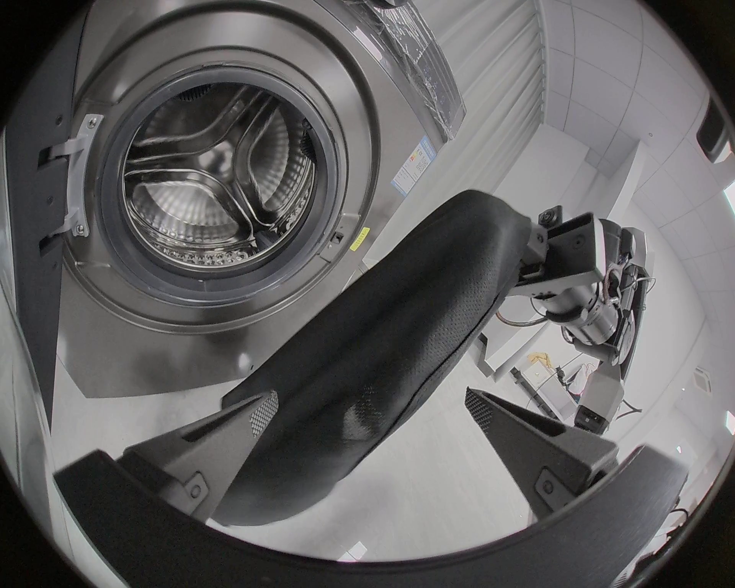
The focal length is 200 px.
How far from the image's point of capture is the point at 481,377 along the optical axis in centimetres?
151.0

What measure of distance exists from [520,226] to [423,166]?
32.6 centimetres

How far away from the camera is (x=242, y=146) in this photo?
0.350 m

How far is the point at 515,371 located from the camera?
1.940m

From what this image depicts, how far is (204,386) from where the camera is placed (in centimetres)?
39.5

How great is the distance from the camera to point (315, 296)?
17.51 inches

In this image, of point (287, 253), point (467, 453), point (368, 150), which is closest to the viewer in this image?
point (368, 150)

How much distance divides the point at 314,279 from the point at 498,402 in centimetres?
38.7

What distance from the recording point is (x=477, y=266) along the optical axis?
10.4cm

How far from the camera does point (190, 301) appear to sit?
0.814ft

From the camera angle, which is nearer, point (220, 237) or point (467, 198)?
point (467, 198)

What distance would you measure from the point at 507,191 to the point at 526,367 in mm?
2066

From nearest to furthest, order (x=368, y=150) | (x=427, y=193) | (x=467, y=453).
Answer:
(x=368, y=150)
(x=467, y=453)
(x=427, y=193)

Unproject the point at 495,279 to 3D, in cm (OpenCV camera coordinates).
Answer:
(7.6, -0.8, 10.5)

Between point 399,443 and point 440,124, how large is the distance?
35.97 inches

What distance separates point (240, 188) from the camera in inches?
16.56

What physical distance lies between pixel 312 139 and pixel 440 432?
3.524 ft

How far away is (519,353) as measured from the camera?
4.745 ft

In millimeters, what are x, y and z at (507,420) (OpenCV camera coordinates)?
(57, 52, 61)

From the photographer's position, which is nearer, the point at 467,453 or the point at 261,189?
the point at 261,189

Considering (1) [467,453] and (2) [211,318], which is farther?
(1) [467,453]

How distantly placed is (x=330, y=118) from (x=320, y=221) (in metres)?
0.160

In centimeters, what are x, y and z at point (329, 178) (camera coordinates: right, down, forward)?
(-5.6, -17.3, 27.0)
